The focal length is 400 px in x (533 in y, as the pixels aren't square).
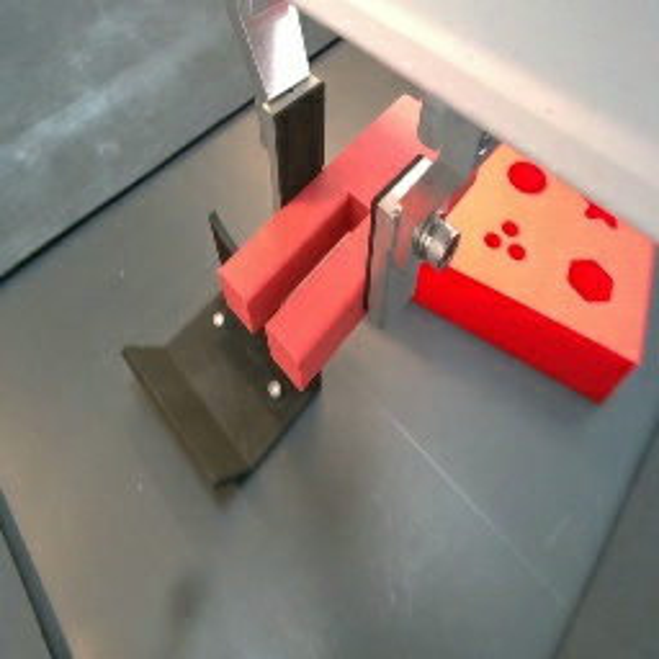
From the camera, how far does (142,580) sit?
278mm

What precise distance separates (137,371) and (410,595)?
0.762ft

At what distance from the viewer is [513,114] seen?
0.217 ft

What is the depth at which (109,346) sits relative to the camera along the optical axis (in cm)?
36.2

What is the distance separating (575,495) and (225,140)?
0.445 metres

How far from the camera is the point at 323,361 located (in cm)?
13.4

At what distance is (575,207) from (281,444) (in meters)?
0.297

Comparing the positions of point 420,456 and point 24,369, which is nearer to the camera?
point 420,456

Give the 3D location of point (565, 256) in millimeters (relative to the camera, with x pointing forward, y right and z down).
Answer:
(327, 200, -45)

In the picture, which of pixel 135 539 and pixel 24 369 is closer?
pixel 135 539

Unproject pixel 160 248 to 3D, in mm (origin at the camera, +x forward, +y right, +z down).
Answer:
(411, -165, -63)

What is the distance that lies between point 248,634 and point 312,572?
0.051 meters

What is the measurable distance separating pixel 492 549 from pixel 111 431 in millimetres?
300

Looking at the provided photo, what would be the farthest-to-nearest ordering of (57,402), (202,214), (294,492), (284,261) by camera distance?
(202,214), (57,402), (294,492), (284,261)

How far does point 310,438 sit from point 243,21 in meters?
0.241

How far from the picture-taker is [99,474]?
1.021 feet

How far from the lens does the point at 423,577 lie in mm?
274

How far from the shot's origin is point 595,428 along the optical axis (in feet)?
1.036

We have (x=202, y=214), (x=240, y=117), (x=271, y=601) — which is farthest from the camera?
(x=240, y=117)

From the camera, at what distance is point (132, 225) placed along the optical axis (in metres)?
0.427

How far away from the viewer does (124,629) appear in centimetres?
26.5

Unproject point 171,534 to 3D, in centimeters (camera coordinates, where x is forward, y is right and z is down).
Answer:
(29.1, -11.0, 11.2)

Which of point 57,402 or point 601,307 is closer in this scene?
point 601,307
